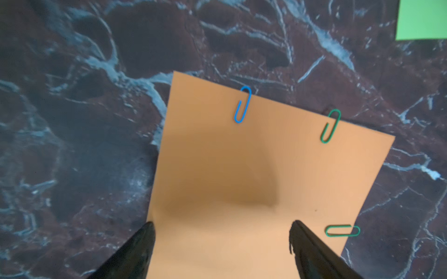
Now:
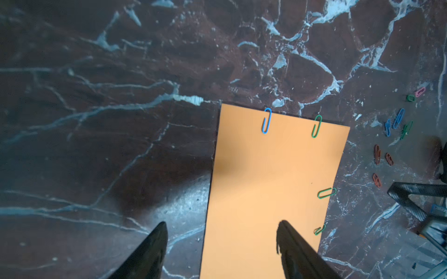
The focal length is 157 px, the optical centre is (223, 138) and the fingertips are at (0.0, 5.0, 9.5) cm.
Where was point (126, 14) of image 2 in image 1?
[426, 100]
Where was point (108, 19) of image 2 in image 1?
[414, 101]
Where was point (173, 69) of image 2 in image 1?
[433, 147]
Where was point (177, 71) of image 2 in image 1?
[434, 149]
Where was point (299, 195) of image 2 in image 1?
out of view
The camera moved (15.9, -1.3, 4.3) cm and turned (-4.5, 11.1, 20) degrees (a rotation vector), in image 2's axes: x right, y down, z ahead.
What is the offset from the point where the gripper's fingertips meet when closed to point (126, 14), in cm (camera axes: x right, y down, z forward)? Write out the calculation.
Match in image 1: (426, 100)
Lens distortion: small
Without the rotation = (426, 100) rotated by (4.5, -11.1, -20) degrees = (344, 42)
Parallax in x = 344 − 126 = 218 px
Pixels from centre = 344 − 223 = 121 px
Depth = (focal length × move right − pixels from centre × move ahead) ÷ parallax = (157 × 15.9 − 121 × 4.3) ÷ 218 = (2496.3 − 520.3) ÷ 218 = 1976 ÷ 218 = 9.1 cm
Right of the camera ≈ -5.6 cm
Down from the camera ≈ -6.8 cm
From the fingertips = (right, down, depth) − fingertips = (-5.6, -6.8, 9.1) − (0.0, 5.0, 9.5) = (-5.6, -11.8, -0.4) cm
Between the fingers? no
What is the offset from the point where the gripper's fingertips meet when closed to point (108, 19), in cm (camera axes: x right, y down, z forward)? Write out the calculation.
Match in image 1: (414, 101)
Lens distortion: small
Without the rotation = (414, 101) rotated by (4.5, -11.1, -20) degrees = (336, 46)
Parallax in x = 336 − 108 = 228 px
Pixels from centre = 336 − 223 = 113 px
Depth = (focal length × move right − pixels from centre × move ahead) ÷ parallax = (157 × 15.9 − 113 × 4.3) ÷ 228 = (2496.3 − 485.9) ÷ 228 = 2010.4 ÷ 228 = 8.8 cm
Right of the camera ≈ -6.5 cm
Down from the camera ≈ -6.3 cm
From the fingertips = (right, down, depth) − fingertips = (-6.5, -6.3, 8.8) − (0.0, 5.0, 9.5) = (-6.5, -11.3, -0.7) cm
Between the fingers? no
